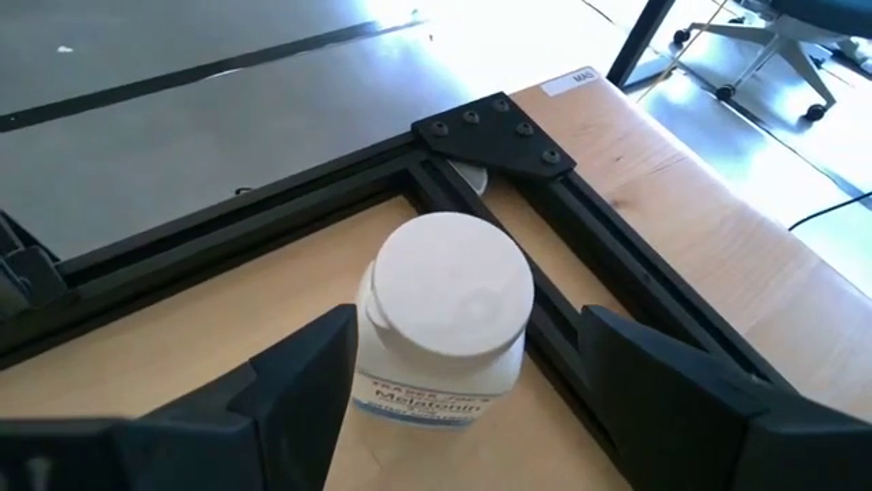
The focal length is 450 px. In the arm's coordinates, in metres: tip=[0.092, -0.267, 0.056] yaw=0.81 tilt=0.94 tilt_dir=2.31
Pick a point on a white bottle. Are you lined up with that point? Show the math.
White bottle: at (446, 284)
Spot straight below the gripper: (480, 321)
Gap right in the picture ≈ -0.009 m
Gap up in the picture ≈ 0.005 m
Picture right, in the arm's axes = (cos(yaw), sin(yaw)) = (cos(0.81), sin(0.81)) = (0.689, 0.724)
Picture up, in the arm's axes = (-sin(yaw), cos(yaw)) = (-0.724, 0.689)
Move = gap right × picture right + gap up × picture up = -0.009 × (0.689, 0.724) + 0.005 × (-0.724, 0.689) = (-0.010, -0.003) m
Target = tip + move = (0.092, -0.267) + (-0.010, -0.003) = (0.082, -0.270) m
Distance to move = √((-0.010)² + (-0.003)²) = 0.010 m
Lined up (within 0.02 m)? 0.010 < 0.02, so yes
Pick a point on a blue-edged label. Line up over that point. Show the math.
Blue-edged label: at (418, 407)
Spot straight below the gripper: (480, 321)
Gap right in the picture ≈ -0.012 m
Gap up in the picture ≈ -0.012 m
Picture right, in the arm's axes = (cos(yaw), sin(yaw)) = (cos(0.81), sin(0.81)) = (0.689, 0.724)
Picture up, in the arm's axes = (-sin(yaw), cos(yaw)) = (-0.724, 0.689)
Move = gap right × picture right + gap up × picture up = -0.012 × (0.689, 0.724) + (-0.012) × (-0.724, 0.689) = (0.000, -0.017) m
Target = tip + move = (0.092, -0.267) + (0.000, -0.017) = (0.092, -0.284) m
Distance to move = √(0.000² + (-0.017)²) = 0.017 m
Already lined up (within 0.02 m)? 0.017 < 0.02, so yes
